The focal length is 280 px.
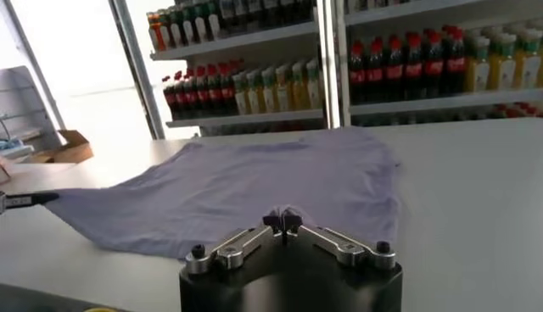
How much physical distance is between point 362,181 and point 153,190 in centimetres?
41.9

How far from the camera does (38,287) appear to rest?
376 mm

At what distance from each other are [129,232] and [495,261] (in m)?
0.495

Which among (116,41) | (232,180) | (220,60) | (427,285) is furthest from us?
(116,41)

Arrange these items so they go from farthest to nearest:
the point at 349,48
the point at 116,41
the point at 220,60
the point at 116,41, the point at 220,60, the point at 349,48

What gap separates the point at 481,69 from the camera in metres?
1.008

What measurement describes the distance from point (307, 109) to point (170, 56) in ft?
2.485

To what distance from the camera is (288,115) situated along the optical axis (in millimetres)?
1301

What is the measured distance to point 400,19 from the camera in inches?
50.58

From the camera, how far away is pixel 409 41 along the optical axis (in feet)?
3.604

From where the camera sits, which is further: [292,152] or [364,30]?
[364,30]

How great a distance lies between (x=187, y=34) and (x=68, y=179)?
0.913 m

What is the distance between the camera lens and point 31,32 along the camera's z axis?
2510 millimetres

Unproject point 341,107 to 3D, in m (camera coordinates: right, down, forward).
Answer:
(0.281, -0.219, 1.182)

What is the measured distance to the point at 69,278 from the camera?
1.259ft

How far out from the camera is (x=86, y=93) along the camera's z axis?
258.6 centimetres

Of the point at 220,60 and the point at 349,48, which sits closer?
the point at 349,48

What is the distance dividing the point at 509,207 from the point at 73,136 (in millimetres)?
3326

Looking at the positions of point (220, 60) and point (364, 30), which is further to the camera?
point (220, 60)

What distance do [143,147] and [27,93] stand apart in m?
2.831

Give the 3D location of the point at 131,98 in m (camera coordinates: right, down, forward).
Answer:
(-1.237, -0.525, 2.428)

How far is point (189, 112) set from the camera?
4.963 ft

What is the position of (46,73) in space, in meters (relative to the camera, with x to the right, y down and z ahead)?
(-2.180, -0.821, 2.663)
